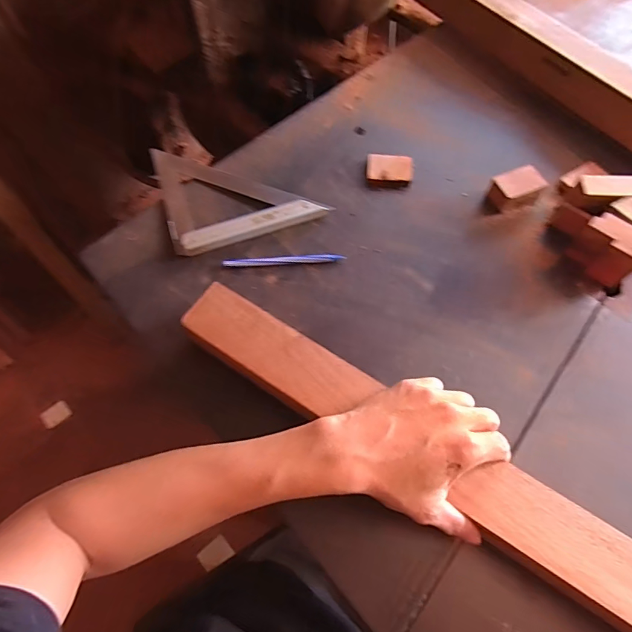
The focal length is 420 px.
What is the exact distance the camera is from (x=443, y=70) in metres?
0.636

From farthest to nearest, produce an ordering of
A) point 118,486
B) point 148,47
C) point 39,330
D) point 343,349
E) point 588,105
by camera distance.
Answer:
point 39,330 > point 148,47 > point 588,105 > point 343,349 > point 118,486

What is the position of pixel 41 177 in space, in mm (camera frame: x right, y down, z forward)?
(-823, -415, 1236)

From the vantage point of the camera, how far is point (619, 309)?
1.542 feet

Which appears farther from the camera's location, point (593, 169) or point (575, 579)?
point (593, 169)

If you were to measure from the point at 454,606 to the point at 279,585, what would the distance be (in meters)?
0.179

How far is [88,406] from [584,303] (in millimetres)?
1438

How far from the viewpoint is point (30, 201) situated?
126.3 cm

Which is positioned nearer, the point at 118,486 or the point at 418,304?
the point at 118,486

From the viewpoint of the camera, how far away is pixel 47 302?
49.96 inches

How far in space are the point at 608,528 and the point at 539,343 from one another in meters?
0.182

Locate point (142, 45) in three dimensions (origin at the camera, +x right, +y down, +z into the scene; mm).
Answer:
(-385, -601, 911)

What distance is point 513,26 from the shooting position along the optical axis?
1.974ft

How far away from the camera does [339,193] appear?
536 millimetres

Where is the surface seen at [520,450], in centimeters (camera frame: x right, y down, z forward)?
(19.3, 12.7, 41.0)

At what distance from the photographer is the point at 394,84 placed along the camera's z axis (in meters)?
0.626

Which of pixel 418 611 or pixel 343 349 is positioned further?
pixel 343 349

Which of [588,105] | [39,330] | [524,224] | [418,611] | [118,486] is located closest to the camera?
[118,486]

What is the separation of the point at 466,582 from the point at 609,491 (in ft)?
0.524

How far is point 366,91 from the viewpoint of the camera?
2.031 ft

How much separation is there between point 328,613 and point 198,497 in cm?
25.0

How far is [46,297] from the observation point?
1.262 meters

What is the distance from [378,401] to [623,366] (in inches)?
10.99
